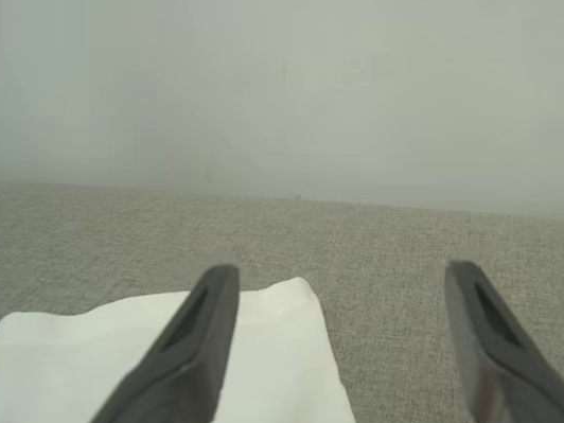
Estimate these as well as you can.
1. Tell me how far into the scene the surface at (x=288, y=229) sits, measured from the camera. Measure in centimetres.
roughly 25.5 cm
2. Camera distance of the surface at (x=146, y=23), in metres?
roughly 0.414 m
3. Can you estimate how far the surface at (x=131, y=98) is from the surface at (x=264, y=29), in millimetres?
roughly 131 mm
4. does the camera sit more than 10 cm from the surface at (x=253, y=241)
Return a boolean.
true
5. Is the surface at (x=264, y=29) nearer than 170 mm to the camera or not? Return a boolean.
false
